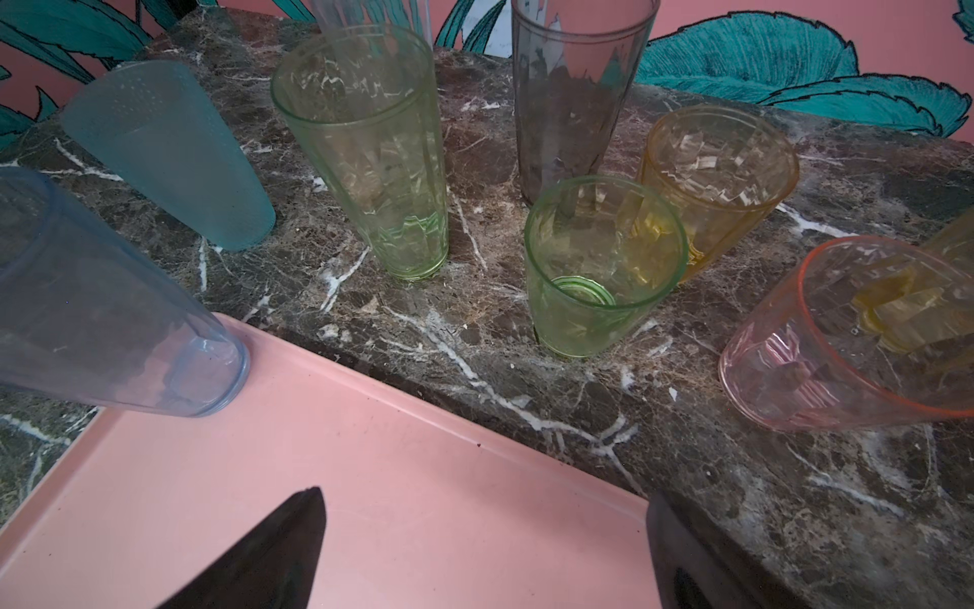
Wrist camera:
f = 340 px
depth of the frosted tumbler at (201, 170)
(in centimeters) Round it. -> 24 centimeters.
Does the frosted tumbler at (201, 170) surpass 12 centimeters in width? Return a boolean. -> False
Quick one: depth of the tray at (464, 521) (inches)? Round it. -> 8 inches.
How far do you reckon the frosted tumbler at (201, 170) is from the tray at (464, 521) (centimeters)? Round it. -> 29 centimeters.
